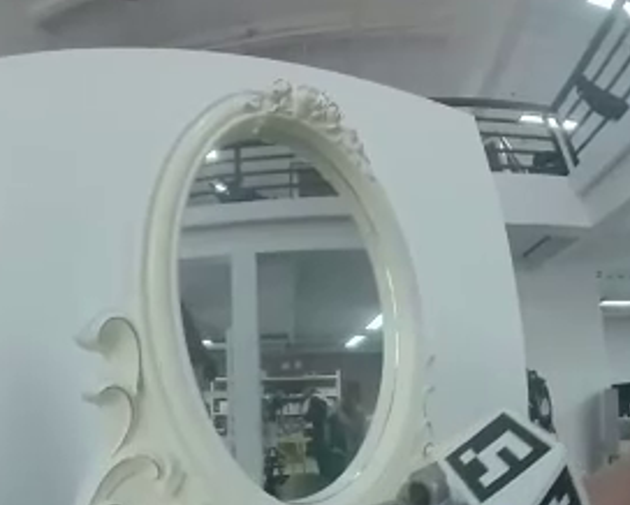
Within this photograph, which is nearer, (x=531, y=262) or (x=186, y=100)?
(x=186, y=100)

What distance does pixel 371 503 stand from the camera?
1.443 ft

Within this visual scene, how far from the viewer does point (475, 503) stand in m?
0.157

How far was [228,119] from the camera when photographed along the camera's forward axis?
478 millimetres

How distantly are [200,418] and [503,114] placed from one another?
4.307m

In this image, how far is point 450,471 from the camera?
0.190 m

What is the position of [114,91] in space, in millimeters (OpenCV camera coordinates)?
(-828, -762, 1402)

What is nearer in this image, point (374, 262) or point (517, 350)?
point (374, 262)

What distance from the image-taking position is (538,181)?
126.33 inches

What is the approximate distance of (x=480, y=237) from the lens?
43.26 inches

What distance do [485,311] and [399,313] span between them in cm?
45.0

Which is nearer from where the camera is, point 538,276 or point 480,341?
point 480,341

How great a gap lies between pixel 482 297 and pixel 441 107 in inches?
28.93

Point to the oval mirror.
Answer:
(283, 355)

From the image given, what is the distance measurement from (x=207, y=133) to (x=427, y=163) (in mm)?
909

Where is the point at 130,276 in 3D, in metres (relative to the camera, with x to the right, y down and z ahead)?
(-0.181, 0.017, 0.319)

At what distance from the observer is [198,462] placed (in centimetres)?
29.6

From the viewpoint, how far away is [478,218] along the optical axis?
1.127m
